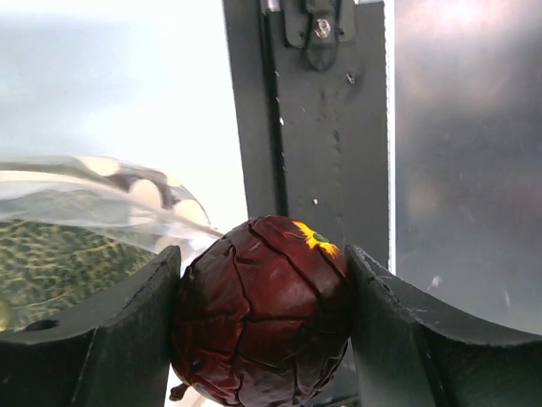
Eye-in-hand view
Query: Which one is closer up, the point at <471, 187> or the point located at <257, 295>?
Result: Depth-wise, of the point at <471, 187> and the point located at <257, 295>, the nearer is the point located at <257, 295>.
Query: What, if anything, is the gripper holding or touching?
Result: The gripper is holding a dark red, rounded object with a creased surface and a yellow patch.
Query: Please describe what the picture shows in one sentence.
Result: A black gripper holds a dark red, rounded object with a creased surface and a yellow patch, near a clear bag with a dotted edge and green contents, with white, dark grey and shiny grey surfaces behind.
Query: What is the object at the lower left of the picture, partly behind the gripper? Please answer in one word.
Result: Bag
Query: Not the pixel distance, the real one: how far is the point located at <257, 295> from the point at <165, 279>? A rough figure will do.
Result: The direct distance between the point located at <257, 295> and the point at <165, 279> works out to 30 mm.
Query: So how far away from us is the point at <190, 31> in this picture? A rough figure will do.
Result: Seen from the camera, the point at <190, 31> lies at a depth of 324 mm.
